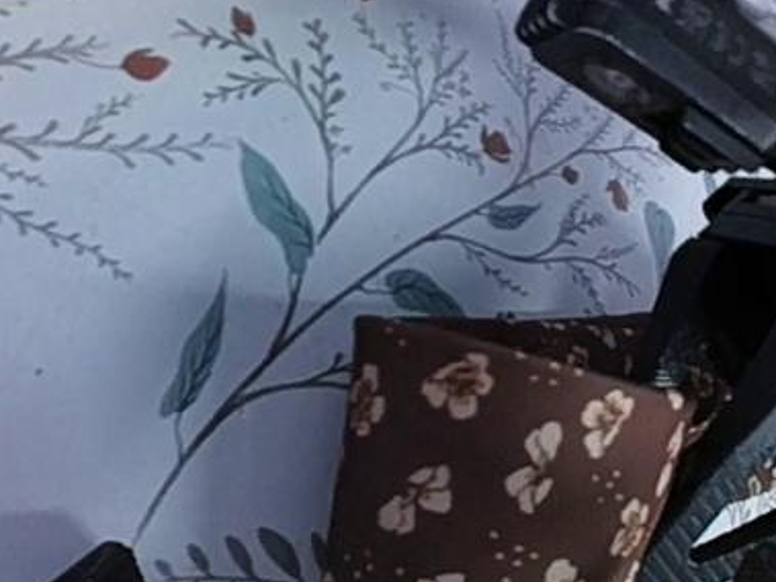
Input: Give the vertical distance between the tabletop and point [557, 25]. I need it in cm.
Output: 5.6
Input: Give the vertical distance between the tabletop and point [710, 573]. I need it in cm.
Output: 3.8
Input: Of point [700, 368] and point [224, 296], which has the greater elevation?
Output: point [700, 368]
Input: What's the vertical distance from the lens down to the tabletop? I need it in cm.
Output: 11.7
